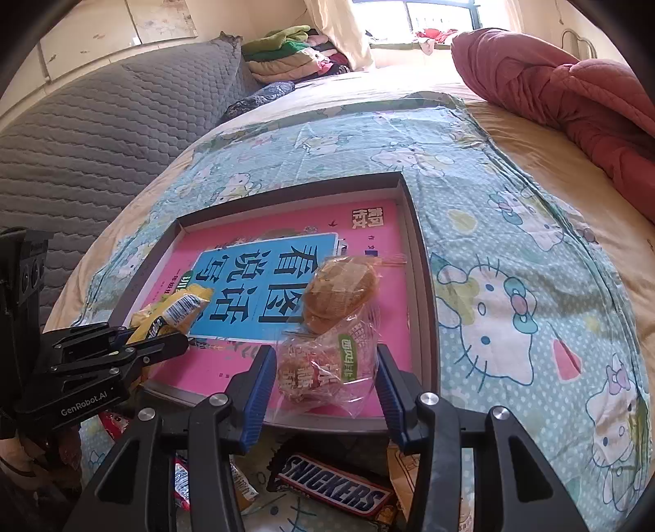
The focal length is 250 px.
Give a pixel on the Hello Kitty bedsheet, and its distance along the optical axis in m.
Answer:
(511, 254), 0.174 m

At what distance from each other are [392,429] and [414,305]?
0.096m

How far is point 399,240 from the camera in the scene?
0.205 meters

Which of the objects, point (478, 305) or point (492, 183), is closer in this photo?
point (478, 305)

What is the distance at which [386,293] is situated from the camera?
174mm

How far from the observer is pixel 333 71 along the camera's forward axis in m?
1.259

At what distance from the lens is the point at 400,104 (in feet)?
1.507

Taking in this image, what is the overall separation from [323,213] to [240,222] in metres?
0.109

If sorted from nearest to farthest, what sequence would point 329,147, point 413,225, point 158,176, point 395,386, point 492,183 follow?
point 395,386 → point 413,225 → point 492,183 → point 329,147 → point 158,176

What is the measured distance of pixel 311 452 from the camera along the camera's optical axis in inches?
4.56

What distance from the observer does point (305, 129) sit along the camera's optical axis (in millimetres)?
470

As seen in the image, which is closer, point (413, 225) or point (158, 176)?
point (413, 225)

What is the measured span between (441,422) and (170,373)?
8.00 inches

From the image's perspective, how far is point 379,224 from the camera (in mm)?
225

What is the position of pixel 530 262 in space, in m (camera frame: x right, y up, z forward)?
(0.179, 0.021, 0.164)

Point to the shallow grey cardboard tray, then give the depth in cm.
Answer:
(414, 228), 18.3 cm

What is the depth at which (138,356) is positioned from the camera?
0.422 ft

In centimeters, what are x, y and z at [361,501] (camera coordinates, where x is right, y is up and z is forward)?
(1.8, -10.3, 8.7)

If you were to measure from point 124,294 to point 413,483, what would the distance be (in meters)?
0.319
